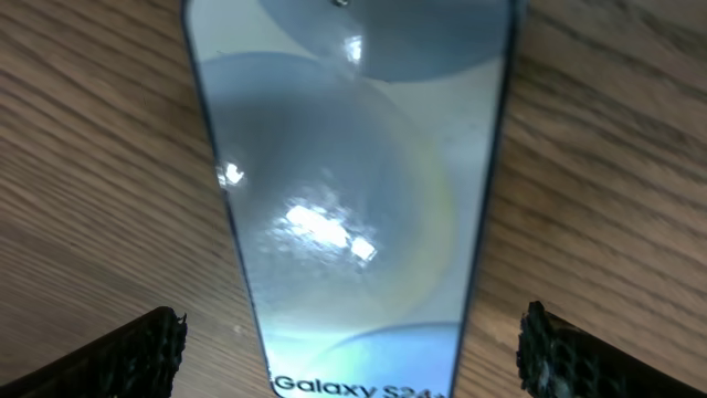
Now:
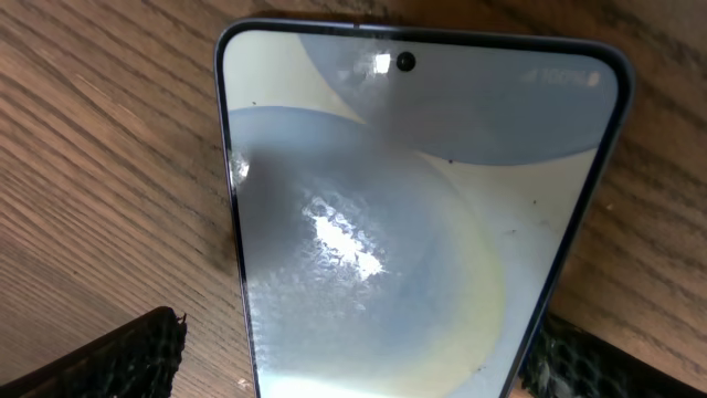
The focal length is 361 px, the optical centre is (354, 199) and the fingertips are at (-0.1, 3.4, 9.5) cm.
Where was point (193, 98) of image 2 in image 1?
[160, 64]
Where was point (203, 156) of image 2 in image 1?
[175, 116]
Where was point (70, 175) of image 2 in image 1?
[57, 150]
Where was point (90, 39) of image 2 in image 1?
[60, 19]
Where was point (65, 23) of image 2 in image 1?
[36, 8]
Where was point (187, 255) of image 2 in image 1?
[173, 213]
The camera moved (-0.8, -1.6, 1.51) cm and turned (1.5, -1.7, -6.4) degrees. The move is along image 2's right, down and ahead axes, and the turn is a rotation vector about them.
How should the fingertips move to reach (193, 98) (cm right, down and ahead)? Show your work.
In image 1: (160, 64)
Lens distortion: small
Corrected for the turn = (160, 64) rotated by (-1.5, 1.7, 6.4) degrees = (191, 57)
Disparity in y = 57 - 98 = -41 px
Pixels from centre = 57 - 199 = -142 px
Depth = (focal length * move down - pixels from centre * move ahead) / disparity = (361 * (-1.6) - (-142) * 1.51) / (-41) = (-577.6 - (-214.42)) / (-41) = -363.18 / (-41) = 8.9 cm
Right of the camera = (x - centre x) * depth / focal length = (193 - 354) * 8.9 / 361 = -4.0 cm
Down from the camera = (y - centre y) * depth / focal length = (98 - 199) * 8.9 / 361 = -2.5 cm
From the fingertips = (right, down, depth) - fingertips = (-4.0, -2.5, 8.9) - (-0.1, 3.4, 9.5) = (-3.9, -5.9, -0.6) cm
Between the fingers? no
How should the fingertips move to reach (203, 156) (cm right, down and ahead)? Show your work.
In image 1: (175, 116)
Lens distortion: small
Corrected for the turn = (175, 116) rotated by (-1.5, 1.7, 6.4) degrees = (199, 109)
Disparity in y = 109 - 156 = -47 px
Pixels from centre = 109 - 199 = -90 px
Depth = (focal length * move down - pixels from centre * move ahead) / disparity = (361 * (-1.6) - (-90) * 1.51) / (-47) = (-577.6 - (-135.9)) / (-47) = -441.7 / (-47) = 9.4 cm
Right of the camera = (x - centre x) * depth / focal length = (203 - 354) * 9.4 / 361 = -3.9 cm
Down from the camera = (y - centre y) * depth / focal length = (156 - 199) * 9.4 / 361 = -1.1 cm
From the fingertips = (right, down, depth) - fingertips = (-3.9, -1.1, 9.4) - (-0.1, 3.4, 9.5) = (-3.8, -4.5, -0.1) cm
Between the fingers? no
